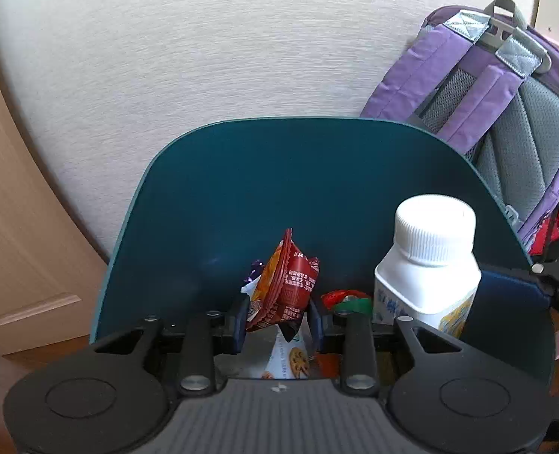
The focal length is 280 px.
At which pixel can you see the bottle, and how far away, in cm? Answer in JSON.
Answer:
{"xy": [429, 267], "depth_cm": 11.0}

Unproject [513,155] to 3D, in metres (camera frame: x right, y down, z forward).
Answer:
(0.245, -0.077, 0.213)

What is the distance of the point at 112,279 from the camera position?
11.7cm

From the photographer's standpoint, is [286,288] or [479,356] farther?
[286,288]

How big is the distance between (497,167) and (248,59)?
36.9 centimetres

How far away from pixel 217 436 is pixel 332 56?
1.543 feet

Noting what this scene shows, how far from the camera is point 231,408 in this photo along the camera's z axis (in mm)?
50

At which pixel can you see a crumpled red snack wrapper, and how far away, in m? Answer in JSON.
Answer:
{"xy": [283, 282], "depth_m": 0.136}

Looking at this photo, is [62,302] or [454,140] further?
[62,302]

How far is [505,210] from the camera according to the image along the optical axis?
0.23m

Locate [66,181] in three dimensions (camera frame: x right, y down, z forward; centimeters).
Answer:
(-45.0, -9.8, 46.8)

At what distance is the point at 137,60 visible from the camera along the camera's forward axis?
336mm

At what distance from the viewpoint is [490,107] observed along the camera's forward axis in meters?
0.21

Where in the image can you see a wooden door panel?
[14,253]

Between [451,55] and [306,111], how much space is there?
10.54 inches

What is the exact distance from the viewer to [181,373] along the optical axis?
6.1cm

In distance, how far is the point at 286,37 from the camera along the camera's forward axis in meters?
0.35

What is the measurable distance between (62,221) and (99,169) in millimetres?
130

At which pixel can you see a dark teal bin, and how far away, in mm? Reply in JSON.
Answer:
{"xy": [274, 178], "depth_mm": 243}

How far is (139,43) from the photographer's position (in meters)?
0.32

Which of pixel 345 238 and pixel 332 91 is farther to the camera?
pixel 332 91
